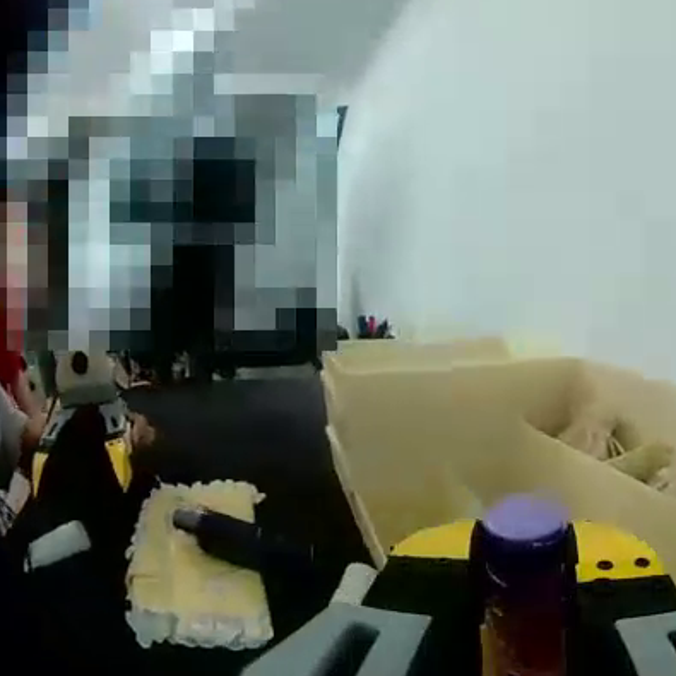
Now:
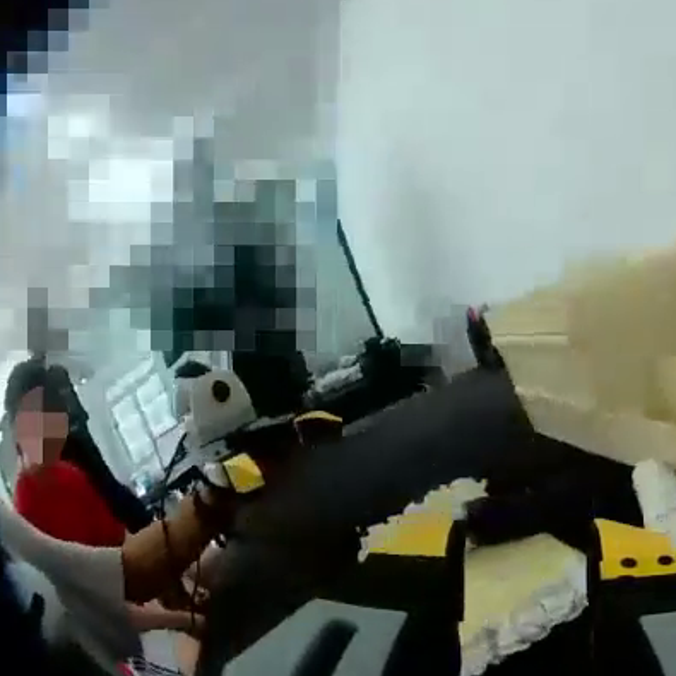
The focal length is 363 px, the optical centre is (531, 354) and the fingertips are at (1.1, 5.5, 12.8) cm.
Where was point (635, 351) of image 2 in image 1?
[427, 450]
